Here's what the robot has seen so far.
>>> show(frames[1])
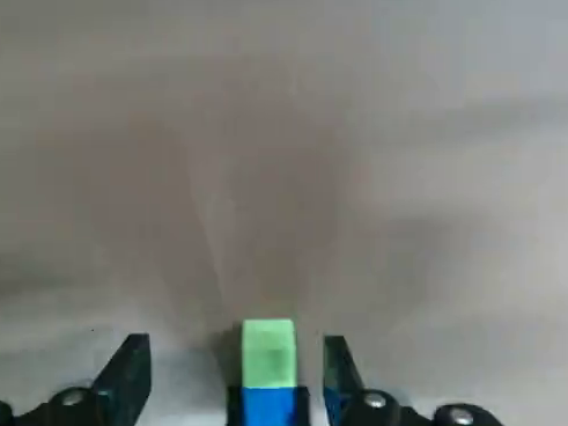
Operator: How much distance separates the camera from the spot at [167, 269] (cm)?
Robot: 17.4 centimetres
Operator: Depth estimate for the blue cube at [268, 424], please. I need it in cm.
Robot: 15.5 centimetres
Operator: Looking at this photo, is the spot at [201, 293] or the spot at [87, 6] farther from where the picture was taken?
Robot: The spot at [201, 293]
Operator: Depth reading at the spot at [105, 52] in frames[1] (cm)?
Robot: 14.7 centimetres
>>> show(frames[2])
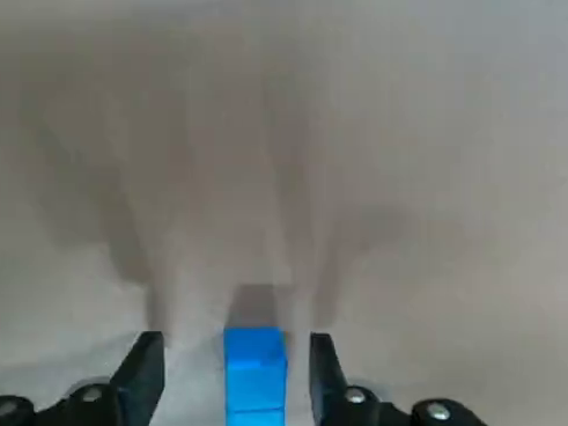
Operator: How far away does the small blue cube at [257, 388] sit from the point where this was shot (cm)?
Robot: 14.5 centimetres
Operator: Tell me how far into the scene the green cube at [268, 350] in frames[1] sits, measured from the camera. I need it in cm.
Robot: 16.2 centimetres
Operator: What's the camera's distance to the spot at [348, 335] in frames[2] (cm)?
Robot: 16.3 centimetres
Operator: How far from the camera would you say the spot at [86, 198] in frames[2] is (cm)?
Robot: 13.4 centimetres
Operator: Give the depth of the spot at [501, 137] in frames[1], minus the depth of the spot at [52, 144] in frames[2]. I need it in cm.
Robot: 3.7 centimetres
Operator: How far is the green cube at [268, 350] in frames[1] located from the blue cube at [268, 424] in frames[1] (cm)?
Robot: 2.5 centimetres
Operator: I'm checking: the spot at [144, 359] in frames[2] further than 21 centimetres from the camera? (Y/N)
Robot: N
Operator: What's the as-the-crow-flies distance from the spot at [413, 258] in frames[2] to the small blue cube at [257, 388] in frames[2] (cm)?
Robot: 6.8 centimetres
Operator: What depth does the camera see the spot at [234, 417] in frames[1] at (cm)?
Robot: 16.0 centimetres
